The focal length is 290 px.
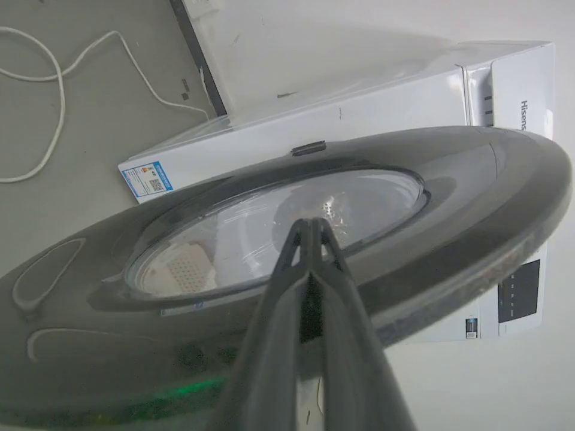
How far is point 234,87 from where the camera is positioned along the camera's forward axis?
109.1cm

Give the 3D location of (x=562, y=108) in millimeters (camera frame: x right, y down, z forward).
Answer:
(825, -322, 772)

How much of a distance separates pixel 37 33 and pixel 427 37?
984mm

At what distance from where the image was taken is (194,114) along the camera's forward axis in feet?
3.142

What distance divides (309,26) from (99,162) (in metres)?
0.750

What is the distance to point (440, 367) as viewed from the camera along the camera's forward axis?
4.405ft

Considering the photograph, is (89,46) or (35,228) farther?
(89,46)

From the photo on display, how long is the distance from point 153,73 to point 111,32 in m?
0.133

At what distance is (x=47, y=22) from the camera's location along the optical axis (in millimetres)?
591

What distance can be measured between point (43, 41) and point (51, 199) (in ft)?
1.034

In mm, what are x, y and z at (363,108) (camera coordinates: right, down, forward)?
(144, -205, 543)

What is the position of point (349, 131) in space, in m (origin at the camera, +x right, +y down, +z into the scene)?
(0.121, -0.163, 0.562)

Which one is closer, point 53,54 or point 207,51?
point 53,54

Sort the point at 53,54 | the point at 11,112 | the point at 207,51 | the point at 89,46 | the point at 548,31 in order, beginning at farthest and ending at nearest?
the point at 207,51 > the point at 548,31 > the point at 89,46 > the point at 53,54 > the point at 11,112

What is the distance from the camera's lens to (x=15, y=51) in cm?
53.6

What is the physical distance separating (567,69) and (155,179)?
3.839 ft

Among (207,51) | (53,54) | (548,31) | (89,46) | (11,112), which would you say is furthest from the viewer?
(207,51)

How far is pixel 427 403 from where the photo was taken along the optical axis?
145.4 cm

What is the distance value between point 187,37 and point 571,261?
1.514 metres

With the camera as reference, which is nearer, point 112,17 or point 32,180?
point 32,180

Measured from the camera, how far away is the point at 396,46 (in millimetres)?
887

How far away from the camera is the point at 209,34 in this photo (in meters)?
1.037

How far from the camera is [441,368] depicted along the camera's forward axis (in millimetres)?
1344
